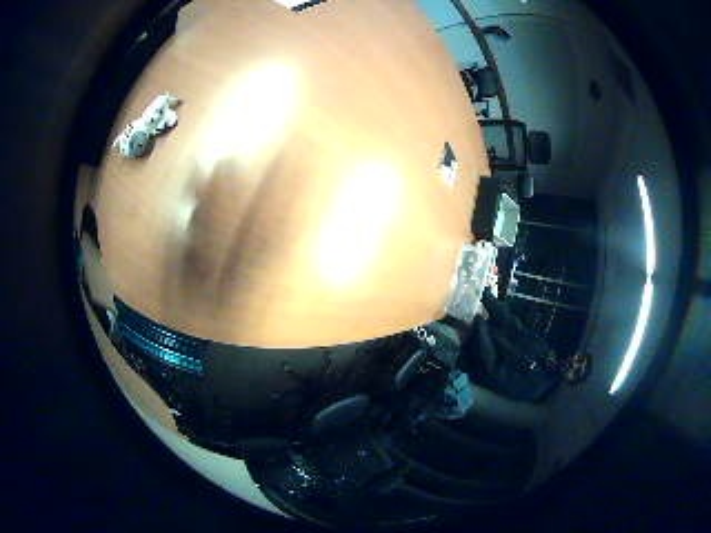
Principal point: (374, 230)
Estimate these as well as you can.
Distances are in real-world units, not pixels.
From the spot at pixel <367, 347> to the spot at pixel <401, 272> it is 170.8 cm.
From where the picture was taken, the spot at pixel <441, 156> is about 59.1 cm away.
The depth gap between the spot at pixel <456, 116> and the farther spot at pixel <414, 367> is 73.3 cm.
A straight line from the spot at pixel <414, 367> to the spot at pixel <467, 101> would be 237.8 cm long.
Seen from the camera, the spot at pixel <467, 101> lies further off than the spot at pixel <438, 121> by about 25.5 cm.
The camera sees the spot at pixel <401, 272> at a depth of 50.4 cm.
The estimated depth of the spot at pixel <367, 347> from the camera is 166.1 cm.
